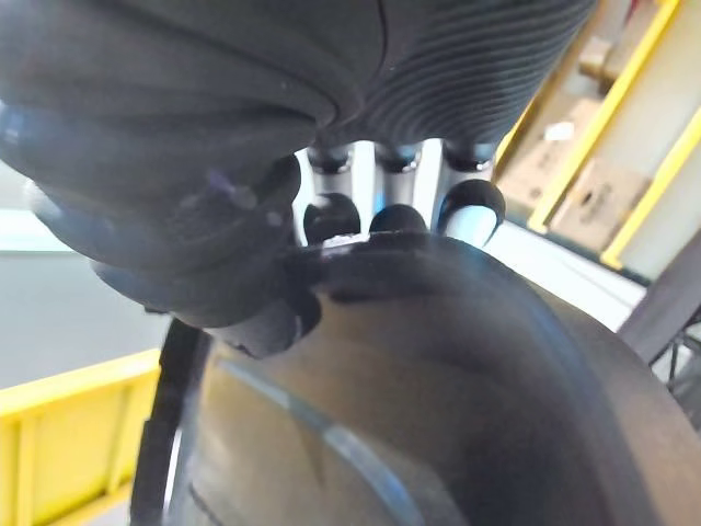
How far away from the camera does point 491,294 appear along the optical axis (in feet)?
0.276

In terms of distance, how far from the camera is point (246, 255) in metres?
0.068

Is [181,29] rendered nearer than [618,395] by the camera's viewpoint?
Yes

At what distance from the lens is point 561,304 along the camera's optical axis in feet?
0.279

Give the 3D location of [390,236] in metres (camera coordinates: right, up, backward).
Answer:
(0.013, 0.011, -0.088)

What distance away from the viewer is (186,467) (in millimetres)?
111

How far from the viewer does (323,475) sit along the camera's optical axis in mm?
82

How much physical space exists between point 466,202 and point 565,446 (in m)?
0.073

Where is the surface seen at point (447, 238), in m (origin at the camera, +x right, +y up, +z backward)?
(0.028, 0.010, -0.088)

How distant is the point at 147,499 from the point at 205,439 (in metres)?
0.058

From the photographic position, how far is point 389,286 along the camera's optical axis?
89 millimetres

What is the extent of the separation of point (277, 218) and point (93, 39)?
0.125 feet

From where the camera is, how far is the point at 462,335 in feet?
0.277

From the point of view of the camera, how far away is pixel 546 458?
0.070 m

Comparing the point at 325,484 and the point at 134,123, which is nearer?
the point at 134,123

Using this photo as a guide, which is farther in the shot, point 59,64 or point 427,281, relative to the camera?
point 427,281

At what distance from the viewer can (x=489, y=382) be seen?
0.261ft

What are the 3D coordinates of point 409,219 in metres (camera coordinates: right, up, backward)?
(0.024, 0.020, -0.117)

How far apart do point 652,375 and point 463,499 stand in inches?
2.35

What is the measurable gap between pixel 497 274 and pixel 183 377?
113 mm

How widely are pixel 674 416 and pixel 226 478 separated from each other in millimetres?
120
